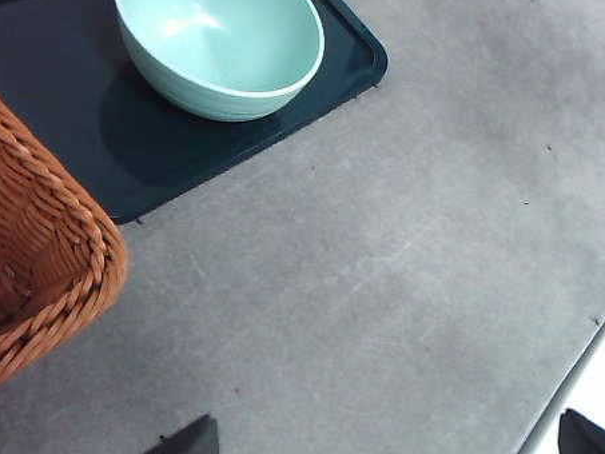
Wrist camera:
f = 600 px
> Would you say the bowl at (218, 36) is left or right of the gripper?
Left.
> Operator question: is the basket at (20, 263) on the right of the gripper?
No.
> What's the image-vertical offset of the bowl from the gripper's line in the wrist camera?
84 mm up.
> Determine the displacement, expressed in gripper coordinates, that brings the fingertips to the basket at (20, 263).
177 mm left, then 21 mm down, then 169 mm forward.
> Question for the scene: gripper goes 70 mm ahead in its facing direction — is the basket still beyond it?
Yes.
